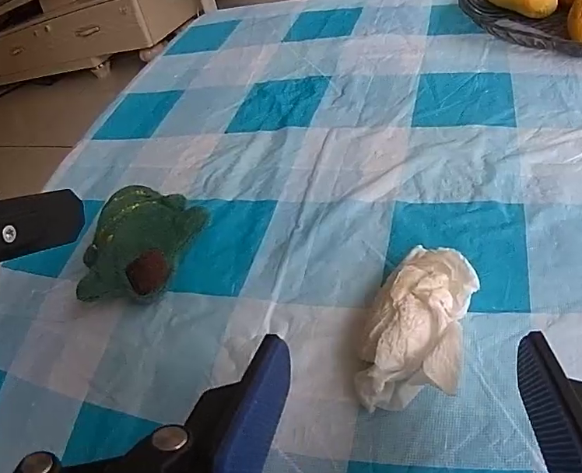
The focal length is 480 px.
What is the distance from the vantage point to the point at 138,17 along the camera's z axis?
1341mm

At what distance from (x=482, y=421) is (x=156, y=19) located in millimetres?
1550

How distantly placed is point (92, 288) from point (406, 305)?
0.127 metres

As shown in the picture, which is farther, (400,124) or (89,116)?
(89,116)

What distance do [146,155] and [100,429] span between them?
0.556ft

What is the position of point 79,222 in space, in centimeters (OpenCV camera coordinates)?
(-7.7, -0.4, 16.1)

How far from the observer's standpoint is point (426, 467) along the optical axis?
0.406 feet

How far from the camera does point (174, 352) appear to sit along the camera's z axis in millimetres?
178

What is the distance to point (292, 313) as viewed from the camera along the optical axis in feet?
0.578

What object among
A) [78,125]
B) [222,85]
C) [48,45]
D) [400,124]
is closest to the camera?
[400,124]

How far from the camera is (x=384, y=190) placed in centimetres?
20.8

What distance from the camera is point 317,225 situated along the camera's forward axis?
0.204m

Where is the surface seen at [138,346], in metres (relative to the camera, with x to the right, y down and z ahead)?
(-0.064, 0.044, 0.184)

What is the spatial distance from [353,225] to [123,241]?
0.318ft

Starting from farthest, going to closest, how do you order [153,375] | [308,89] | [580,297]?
[308,89] > [153,375] > [580,297]

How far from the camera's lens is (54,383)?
0.182 meters

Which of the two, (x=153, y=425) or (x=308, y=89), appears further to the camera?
(x=308, y=89)

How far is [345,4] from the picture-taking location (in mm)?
367

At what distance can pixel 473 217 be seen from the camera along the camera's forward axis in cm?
18.3

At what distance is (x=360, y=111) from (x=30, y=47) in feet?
6.410

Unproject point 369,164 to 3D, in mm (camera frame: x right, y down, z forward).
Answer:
(36, -34, 222)

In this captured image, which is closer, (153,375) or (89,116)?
(153,375)

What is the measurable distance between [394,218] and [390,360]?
0.076 meters
